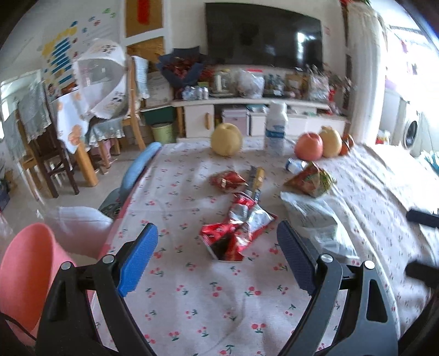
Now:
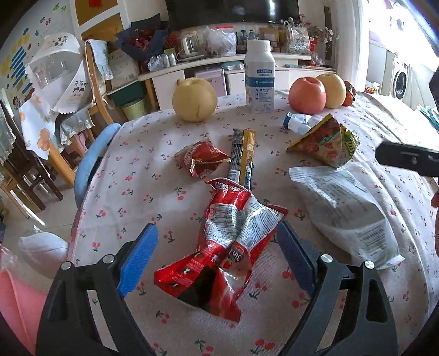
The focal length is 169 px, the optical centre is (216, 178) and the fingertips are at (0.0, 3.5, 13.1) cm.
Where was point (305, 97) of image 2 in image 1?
[306, 148]
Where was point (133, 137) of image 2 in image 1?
[175, 157]
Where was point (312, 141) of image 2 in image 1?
[300, 179]
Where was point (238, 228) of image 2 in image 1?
[247, 217]
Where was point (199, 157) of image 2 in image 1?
[228, 179]
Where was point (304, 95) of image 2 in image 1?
[306, 146]
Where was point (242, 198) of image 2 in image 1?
[251, 204]
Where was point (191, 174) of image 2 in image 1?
[222, 188]
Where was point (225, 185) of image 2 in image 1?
[242, 196]
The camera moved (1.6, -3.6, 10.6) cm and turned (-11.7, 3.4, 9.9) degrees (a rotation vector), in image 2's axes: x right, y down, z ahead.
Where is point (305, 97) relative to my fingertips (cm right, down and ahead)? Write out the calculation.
Match in image 1: (306, 148)
Lens distortion: too large to triangulate
Depth: about 23.8 cm
Right of the camera: about 15.4 cm
Down from the camera: about -14.2 cm
From the fingertips = (right, down, depth) - fingertips = (15.4, -14.2, 23.8) - (0.0, 3.5, 13.1) = (15.4, -17.7, 10.7) cm
If I closed now, would that point be between the fingertips? no
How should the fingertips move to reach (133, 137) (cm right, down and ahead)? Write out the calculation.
Match in image 1: (175, 157)
Lens distortion: too large to triangulate
Depth: about 29.0 cm
Right of the camera: about -16.1 cm
Down from the camera: about -8.0 cm
From the fingertips = (right, down, depth) - fingertips = (-16.1, -8.0, 29.0) - (0.0, 3.5, 13.1) = (-16.1, -11.5, 15.9) cm
If I closed now, would that point be between the fingertips? no
